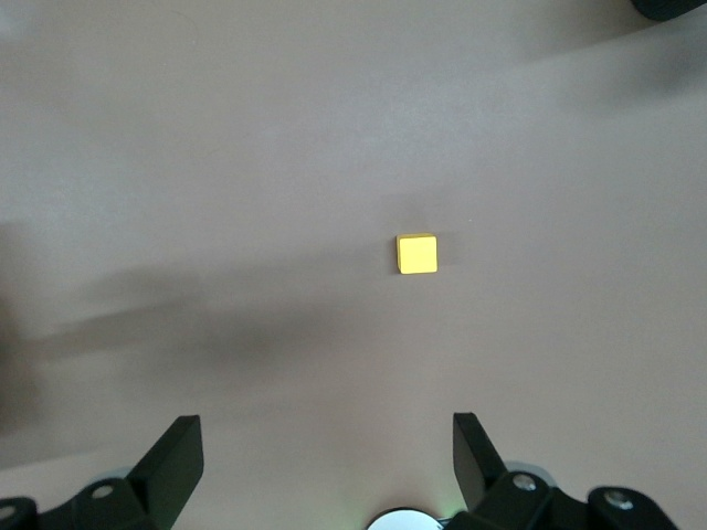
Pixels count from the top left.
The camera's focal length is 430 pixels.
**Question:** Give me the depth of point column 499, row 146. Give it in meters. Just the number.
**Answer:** 0.603

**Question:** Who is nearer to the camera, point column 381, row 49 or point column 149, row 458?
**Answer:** point column 149, row 458

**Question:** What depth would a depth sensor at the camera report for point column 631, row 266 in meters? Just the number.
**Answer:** 0.634

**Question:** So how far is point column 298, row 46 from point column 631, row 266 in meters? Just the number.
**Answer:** 0.577

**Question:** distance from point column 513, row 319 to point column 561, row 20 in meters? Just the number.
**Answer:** 0.422

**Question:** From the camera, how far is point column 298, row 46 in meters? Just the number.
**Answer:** 0.581

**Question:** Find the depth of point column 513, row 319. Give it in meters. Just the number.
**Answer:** 0.652

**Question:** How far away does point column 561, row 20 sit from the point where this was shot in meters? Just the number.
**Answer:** 0.569

